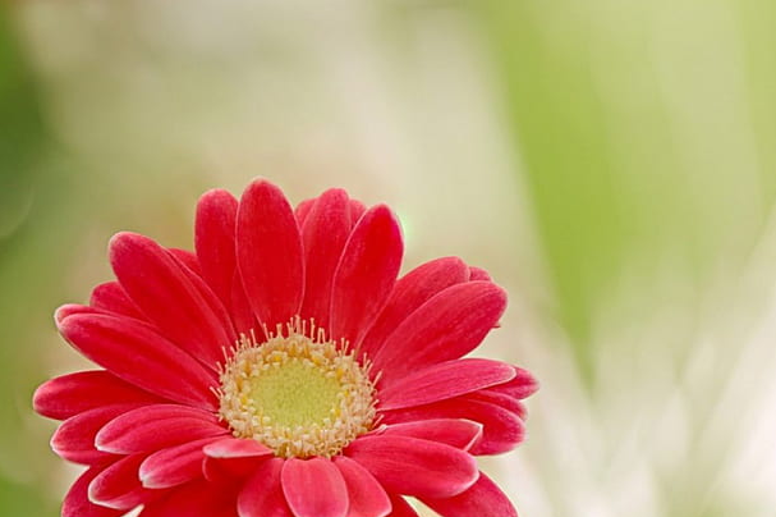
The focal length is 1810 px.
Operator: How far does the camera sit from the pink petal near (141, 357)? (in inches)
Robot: Approx. 10.7 in
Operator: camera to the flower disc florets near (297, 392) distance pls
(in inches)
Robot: Approx. 11.3 in
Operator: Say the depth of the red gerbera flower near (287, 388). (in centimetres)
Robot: Approx. 28.9 cm
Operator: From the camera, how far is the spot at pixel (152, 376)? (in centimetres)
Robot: Approx. 27.5 cm
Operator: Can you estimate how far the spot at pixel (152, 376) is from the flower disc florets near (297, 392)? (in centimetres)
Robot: Approx. 2.5 cm
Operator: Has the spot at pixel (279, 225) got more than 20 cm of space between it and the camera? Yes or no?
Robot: Yes
